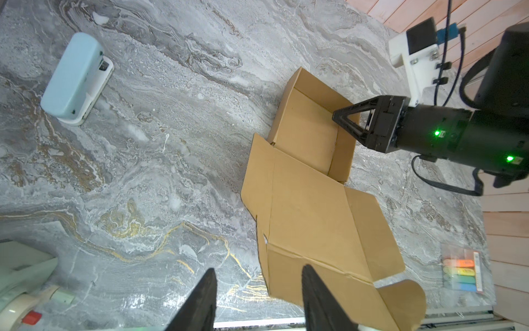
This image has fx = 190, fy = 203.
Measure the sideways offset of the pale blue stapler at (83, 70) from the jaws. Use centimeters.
I'd say 21.8 centimeters to the left.

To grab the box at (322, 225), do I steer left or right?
I'm going with right.

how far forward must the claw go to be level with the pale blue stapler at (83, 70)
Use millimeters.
I'd say 194 millimeters.

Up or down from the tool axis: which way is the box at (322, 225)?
Go down.

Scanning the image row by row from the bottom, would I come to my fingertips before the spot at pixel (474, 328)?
No.

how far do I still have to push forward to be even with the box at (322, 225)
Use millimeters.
119 millimeters along the approach axis.

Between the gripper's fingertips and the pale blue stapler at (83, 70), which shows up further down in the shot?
The gripper's fingertips are further down in the shot.

